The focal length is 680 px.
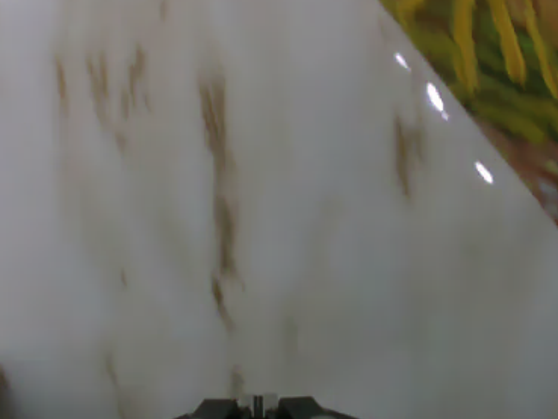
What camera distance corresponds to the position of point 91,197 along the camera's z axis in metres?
0.334

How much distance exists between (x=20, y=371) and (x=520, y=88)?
0.280 meters

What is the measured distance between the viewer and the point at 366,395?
331mm

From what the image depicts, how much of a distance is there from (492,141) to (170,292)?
174mm

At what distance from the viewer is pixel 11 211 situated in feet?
1.094

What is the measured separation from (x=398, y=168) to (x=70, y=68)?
168mm

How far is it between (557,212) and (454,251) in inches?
2.09

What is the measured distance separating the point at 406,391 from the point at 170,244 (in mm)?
135

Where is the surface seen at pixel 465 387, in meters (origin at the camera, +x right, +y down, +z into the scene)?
(0.090, 0.086, 0.331)

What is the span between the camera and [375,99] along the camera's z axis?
0.336 m

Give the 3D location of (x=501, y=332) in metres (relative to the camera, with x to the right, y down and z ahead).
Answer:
(0.108, 0.059, 0.332)

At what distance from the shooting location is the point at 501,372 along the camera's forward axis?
1.088 ft

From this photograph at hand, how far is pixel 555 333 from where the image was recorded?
332 millimetres

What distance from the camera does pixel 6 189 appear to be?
1.095ft

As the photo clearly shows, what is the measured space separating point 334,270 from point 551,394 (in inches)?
4.71

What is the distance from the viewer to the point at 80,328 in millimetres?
332

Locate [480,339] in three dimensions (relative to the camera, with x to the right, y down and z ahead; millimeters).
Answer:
(97, 63, 332)

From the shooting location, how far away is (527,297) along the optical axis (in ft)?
1.093
